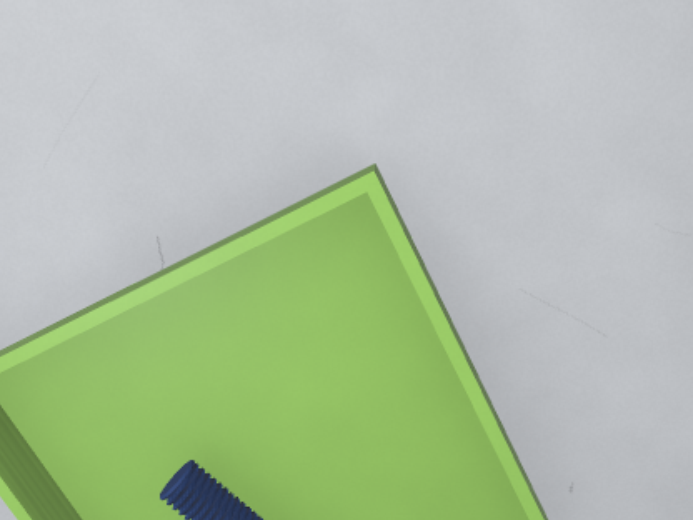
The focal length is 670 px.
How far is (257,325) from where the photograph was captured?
0.527ft

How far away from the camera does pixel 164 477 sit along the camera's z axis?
172mm

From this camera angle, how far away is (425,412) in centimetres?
16.3

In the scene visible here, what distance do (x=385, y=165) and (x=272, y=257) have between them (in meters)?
0.033

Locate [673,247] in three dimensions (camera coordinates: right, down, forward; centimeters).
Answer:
(7.7, -0.3, 15.3)

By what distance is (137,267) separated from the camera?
0.162 meters

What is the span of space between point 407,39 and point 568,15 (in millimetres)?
35

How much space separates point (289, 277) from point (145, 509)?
7.4 cm

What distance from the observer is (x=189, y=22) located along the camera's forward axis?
14.9 cm

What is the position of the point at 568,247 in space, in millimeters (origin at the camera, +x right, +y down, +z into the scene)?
(52, -3, 155)

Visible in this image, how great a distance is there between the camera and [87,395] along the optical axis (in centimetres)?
16.7

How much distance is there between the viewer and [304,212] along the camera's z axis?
0.139 meters

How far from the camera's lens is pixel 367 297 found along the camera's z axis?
0.157 metres
